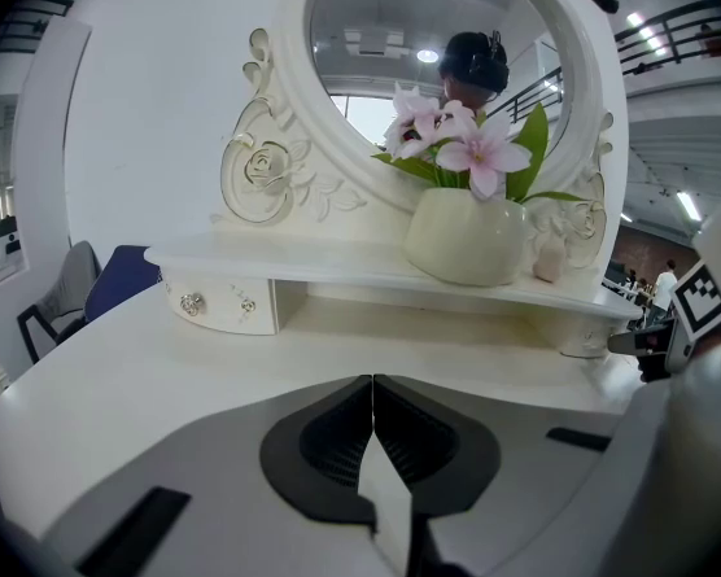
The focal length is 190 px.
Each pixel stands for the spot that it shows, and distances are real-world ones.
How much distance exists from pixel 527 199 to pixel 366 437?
233 millimetres

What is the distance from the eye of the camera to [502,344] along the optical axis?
22.1 centimetres

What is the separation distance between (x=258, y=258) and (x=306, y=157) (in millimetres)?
157

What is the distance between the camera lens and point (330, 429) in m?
0.069

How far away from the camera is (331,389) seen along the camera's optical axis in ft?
0.300

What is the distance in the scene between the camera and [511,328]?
25.1 centimetres

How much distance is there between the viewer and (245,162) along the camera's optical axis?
0.746 ft

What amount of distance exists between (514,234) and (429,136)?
0.109 metres

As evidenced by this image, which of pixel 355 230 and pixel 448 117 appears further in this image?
pixel 355 230

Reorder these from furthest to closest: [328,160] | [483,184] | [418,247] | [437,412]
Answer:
[328,160] > [418,247] > [483,184] > [437,412]

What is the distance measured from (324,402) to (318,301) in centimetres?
21.4

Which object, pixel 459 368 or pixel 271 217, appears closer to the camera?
pixel 459 368

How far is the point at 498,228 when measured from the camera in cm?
13.4

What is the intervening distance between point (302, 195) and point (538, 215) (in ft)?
1.136

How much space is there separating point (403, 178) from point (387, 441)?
0.253 m

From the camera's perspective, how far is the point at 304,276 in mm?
159

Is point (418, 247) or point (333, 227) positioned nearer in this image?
point (418, 247)

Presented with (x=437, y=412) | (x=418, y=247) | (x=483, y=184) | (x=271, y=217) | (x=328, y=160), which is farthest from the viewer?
(x=271, y=217)

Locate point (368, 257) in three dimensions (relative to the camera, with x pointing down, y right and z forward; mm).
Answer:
(-33, 9, 204)

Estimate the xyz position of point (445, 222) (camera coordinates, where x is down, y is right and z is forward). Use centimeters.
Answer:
(-5.4, 6.9, 14.7)

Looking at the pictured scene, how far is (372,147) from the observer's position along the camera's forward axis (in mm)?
205

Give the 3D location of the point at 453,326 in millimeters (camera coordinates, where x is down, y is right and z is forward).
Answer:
(53, 129, 255)

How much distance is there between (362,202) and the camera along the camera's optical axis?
24.7cm
